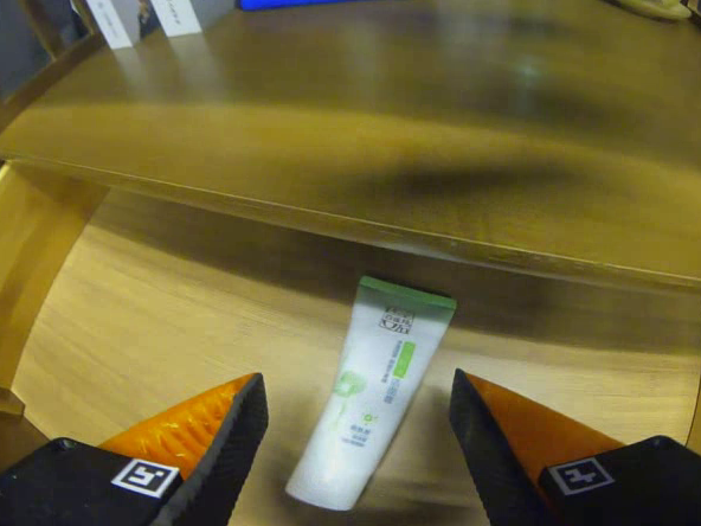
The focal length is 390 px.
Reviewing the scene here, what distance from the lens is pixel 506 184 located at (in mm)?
113

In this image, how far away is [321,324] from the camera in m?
0.230

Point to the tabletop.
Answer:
(428, 130)

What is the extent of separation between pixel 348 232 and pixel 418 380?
12.0 centimetres

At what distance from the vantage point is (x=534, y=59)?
0.485 ft

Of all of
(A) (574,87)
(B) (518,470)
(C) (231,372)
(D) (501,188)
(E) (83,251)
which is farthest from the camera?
(E) (83,251)

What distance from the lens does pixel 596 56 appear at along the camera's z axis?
14.6 centimetres

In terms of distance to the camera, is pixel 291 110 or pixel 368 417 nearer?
pixel 291 110

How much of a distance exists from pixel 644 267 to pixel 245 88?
0.183 m

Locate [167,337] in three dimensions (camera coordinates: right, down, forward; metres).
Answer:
(-0.123, 0.060, 0.238)

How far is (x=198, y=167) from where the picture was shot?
138 millimetres

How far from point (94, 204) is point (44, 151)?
0.131m

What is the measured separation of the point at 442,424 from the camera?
190 mm

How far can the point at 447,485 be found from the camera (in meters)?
0.171

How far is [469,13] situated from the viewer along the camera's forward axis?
180 millimetres

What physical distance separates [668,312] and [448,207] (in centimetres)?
20.5

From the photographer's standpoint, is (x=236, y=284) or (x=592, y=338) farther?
(x=236, y=284)

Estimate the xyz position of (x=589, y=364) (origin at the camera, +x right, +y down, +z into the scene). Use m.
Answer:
(0.137, 0.072, 0.189)
